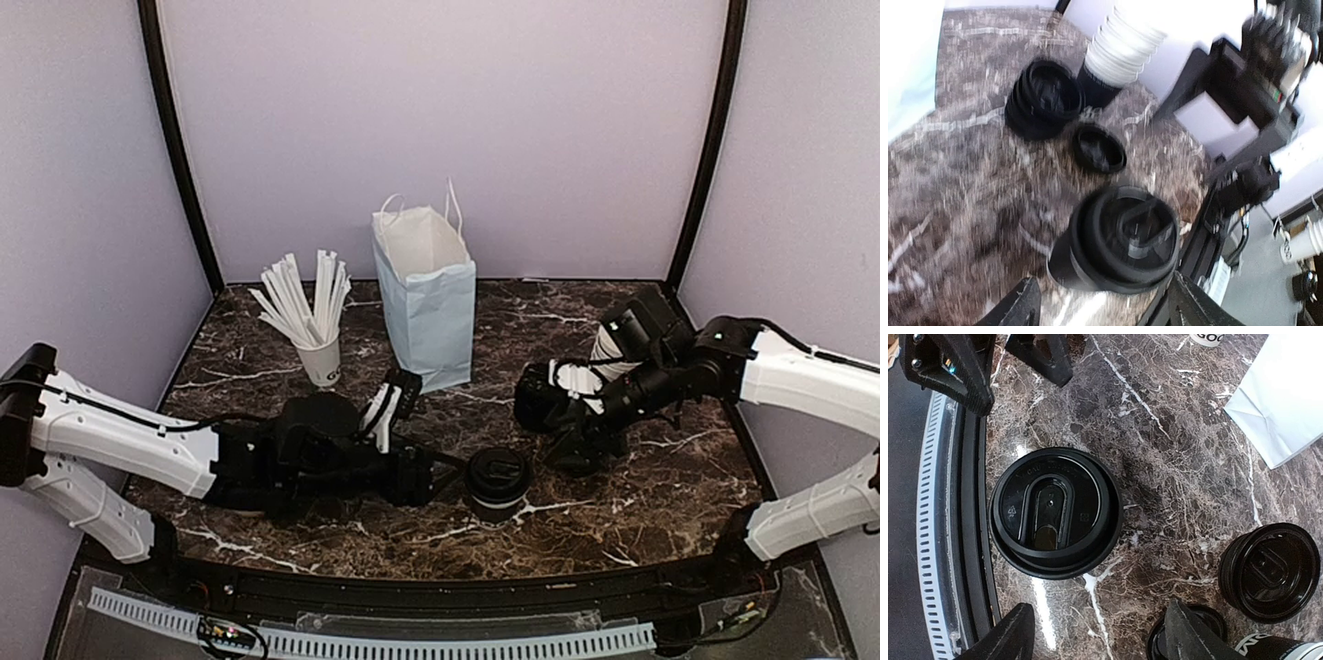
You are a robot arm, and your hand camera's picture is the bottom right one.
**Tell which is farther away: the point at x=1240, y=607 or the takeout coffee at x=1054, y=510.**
The point at x=1240, y=607

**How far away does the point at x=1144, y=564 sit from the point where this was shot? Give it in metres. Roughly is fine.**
~0.24 metres

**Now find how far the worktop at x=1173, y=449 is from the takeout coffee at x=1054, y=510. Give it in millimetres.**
~195 millimetres

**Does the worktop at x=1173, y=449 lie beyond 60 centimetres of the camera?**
No

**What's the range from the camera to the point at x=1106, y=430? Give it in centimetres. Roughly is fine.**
~29 centimetres

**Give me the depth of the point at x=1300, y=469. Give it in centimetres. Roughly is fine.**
~26 centimetres

